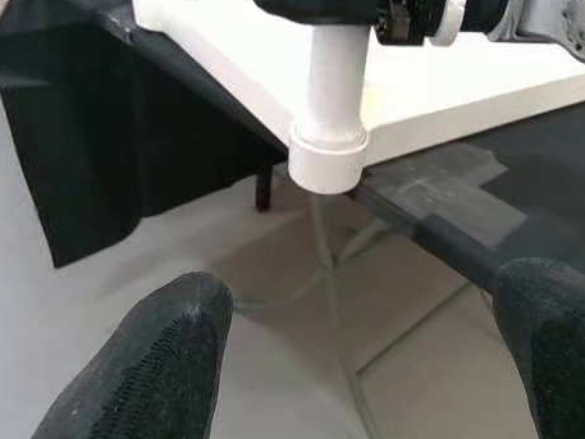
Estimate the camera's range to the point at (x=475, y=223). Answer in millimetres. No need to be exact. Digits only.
353

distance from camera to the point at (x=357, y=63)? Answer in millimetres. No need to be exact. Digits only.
311

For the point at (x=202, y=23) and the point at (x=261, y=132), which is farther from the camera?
point at (x=202, y=23)

